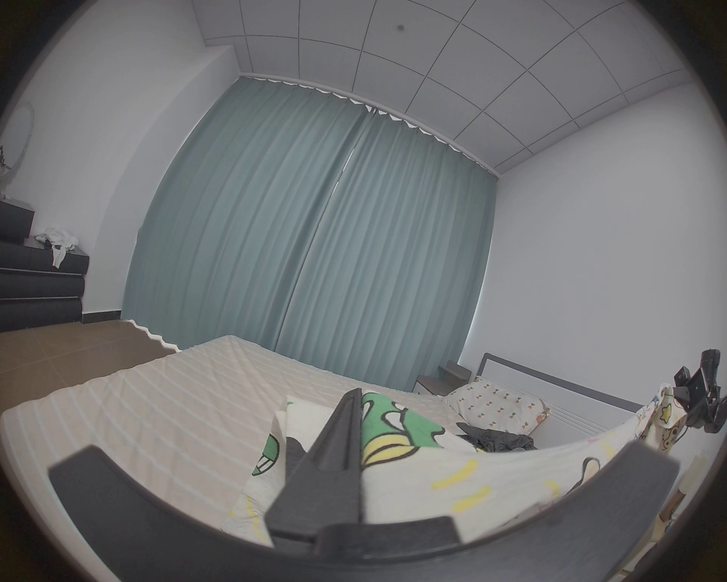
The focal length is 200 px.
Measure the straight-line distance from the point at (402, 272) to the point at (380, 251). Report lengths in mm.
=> Estimated: 259 mm.
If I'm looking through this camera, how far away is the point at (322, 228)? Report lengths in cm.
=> 150.5 cm.
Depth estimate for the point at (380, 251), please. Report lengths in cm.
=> That's 160.5 cm.
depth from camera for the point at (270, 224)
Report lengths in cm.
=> I'd say 142.2 cm.
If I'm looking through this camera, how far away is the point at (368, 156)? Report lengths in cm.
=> Looks like 159.6 cm.
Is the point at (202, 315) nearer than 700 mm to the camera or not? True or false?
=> False
